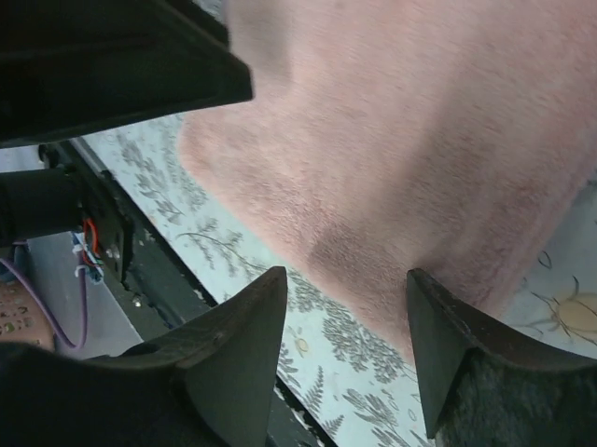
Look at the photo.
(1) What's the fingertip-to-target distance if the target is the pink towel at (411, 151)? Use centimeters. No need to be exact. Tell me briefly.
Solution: Estimated at 5 cm.
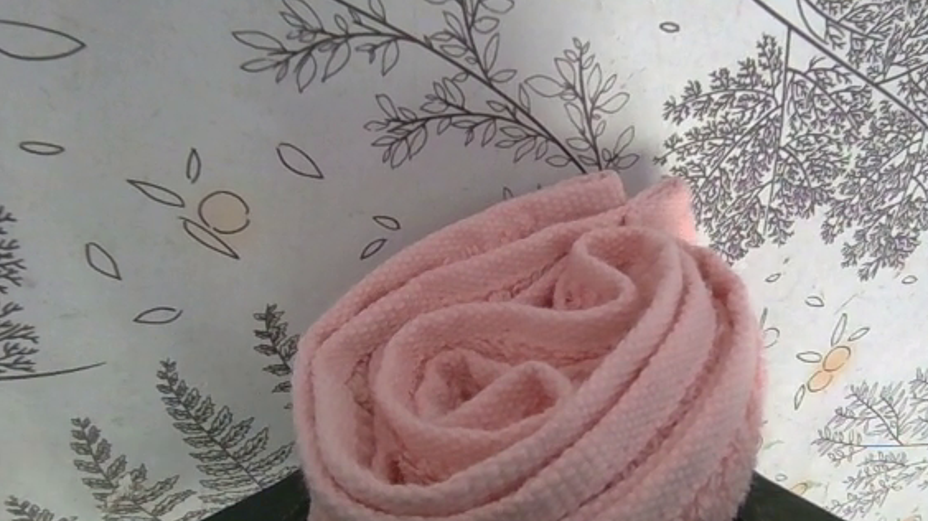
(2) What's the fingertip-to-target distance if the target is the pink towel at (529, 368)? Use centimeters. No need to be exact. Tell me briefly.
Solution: Estimated at 5 cm.
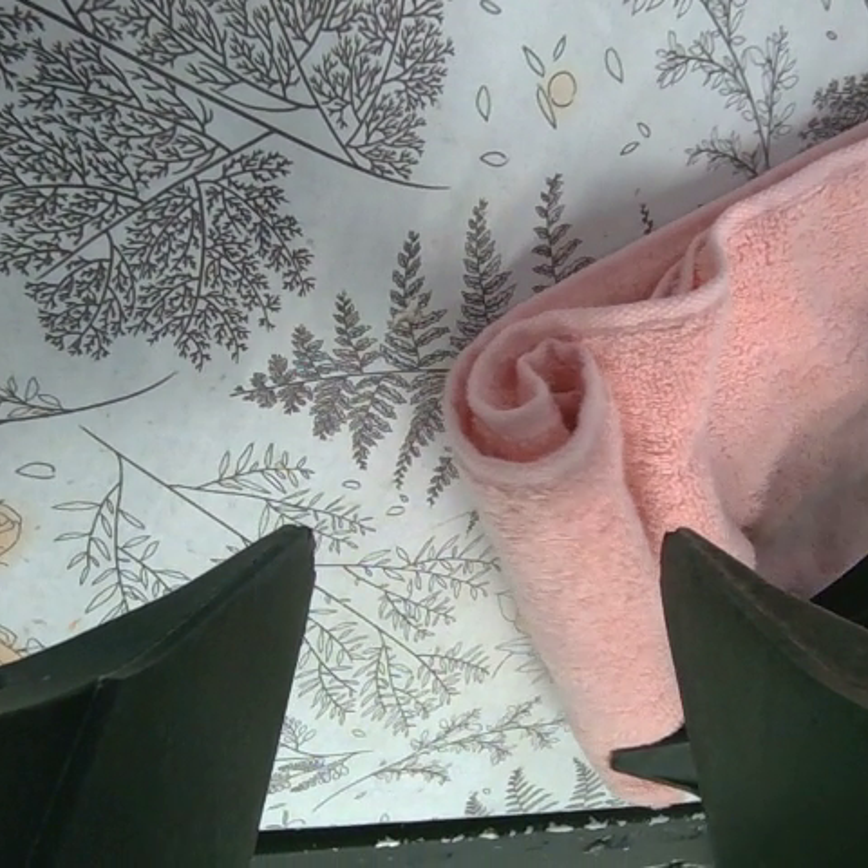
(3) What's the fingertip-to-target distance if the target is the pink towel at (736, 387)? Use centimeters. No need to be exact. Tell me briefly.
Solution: Estimated at 11 cm.
